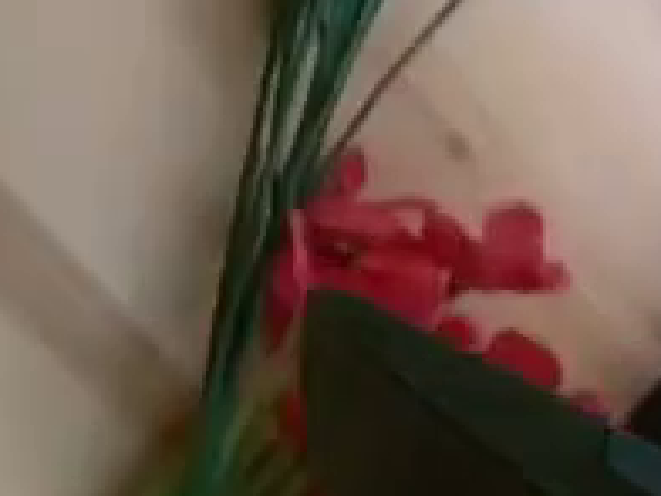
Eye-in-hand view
dist the spot at pixel <517, 396> to the loose flowers at <416, 264> - 147 millimeters
measured depth of the loose flowers at <416, 264> - 235 millimeters
depth difference (the spot at pixel <595, 183> farther than the spot at pixel <45, 28>) - 78 millimeters
closer to viewer the spot at pixel <419, 423> vs the spot at pixel <62, 92> - the spot at pixel <419, 423>
the spot at pixel <517, 396> compared to the spot at pixel <237, 298>, nearer - the spot at pixel <517, 396>
the spot at pixel <257, 264> distance to camera - 234 millimeters
3D distance between the spot at pixel <237, 298> and the spot at pixel <595, 183> - 101 millimeters
the spot at pixel <62, 92> ↔ the spot at pixel <419, 423> distance - 146 millimeters
